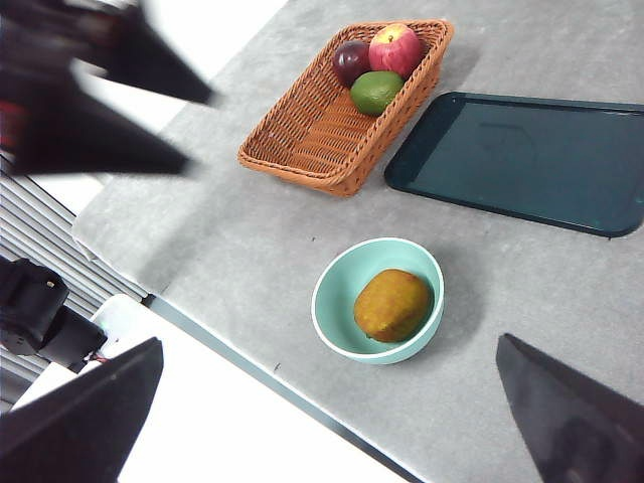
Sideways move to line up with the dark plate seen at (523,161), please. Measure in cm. right by 20.5
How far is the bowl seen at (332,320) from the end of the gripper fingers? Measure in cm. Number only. 29.9
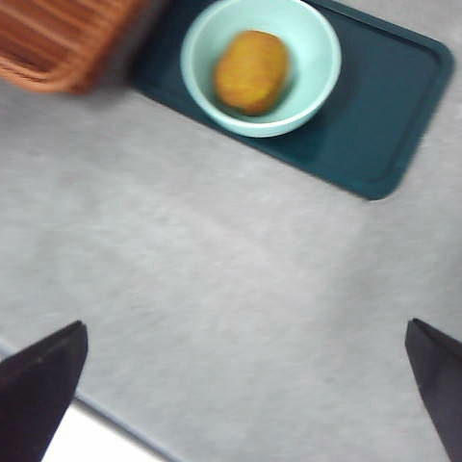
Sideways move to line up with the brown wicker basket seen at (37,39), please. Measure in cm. left by 20.1
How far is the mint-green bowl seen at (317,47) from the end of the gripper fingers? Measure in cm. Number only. 30.4
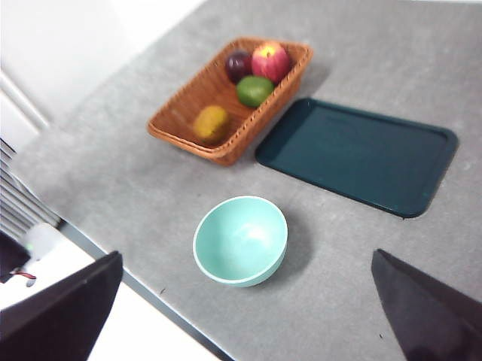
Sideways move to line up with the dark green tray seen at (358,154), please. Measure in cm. right by 16.7
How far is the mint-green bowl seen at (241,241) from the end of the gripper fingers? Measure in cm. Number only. 34.1
